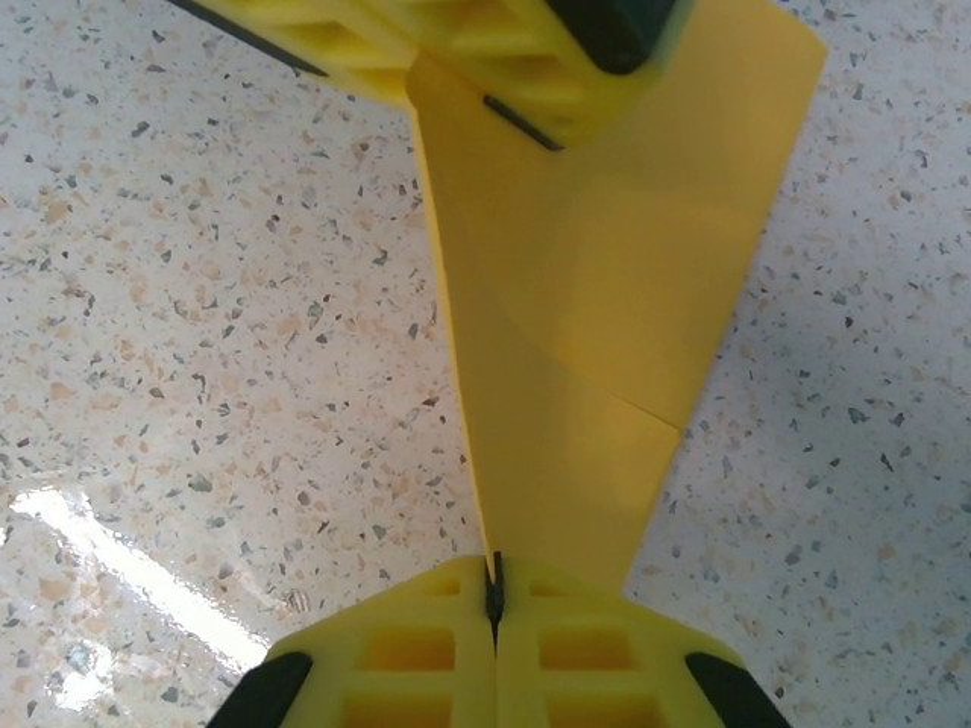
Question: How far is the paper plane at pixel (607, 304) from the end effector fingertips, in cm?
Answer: 6.6 cm.

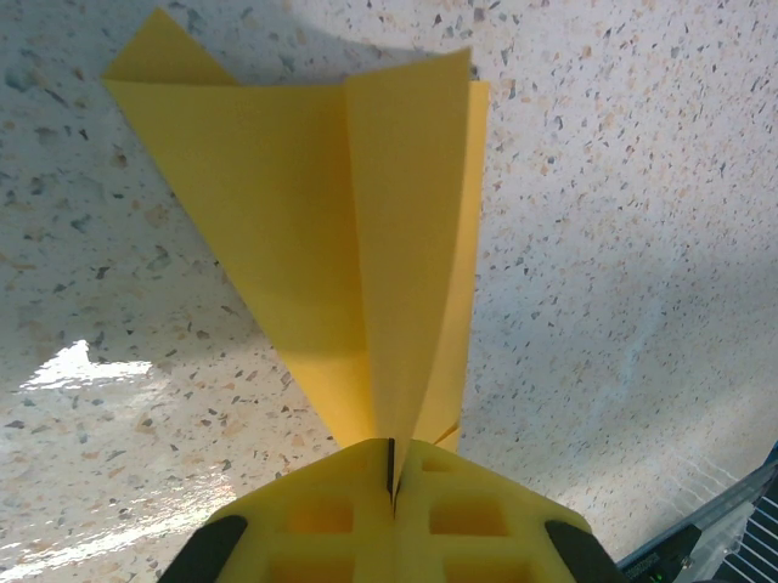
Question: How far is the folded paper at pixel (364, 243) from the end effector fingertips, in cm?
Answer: 4.7 cm.

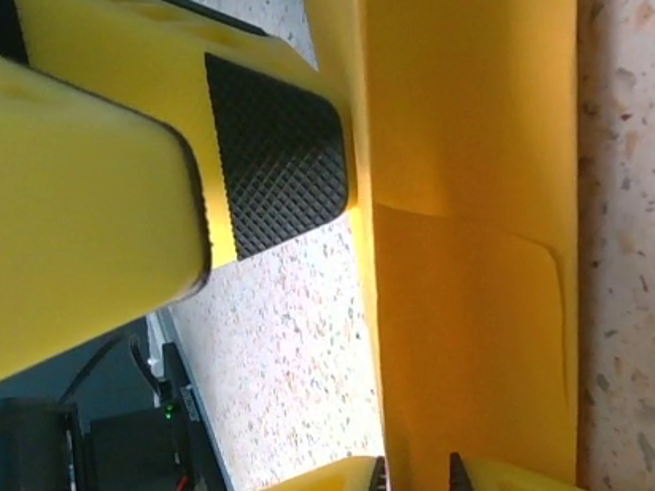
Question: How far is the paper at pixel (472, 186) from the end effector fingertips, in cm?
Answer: 4.5 cm.

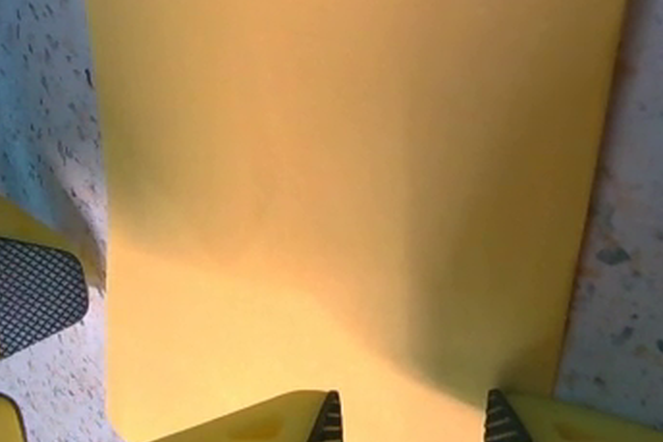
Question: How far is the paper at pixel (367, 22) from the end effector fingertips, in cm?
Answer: 5.0 cm.

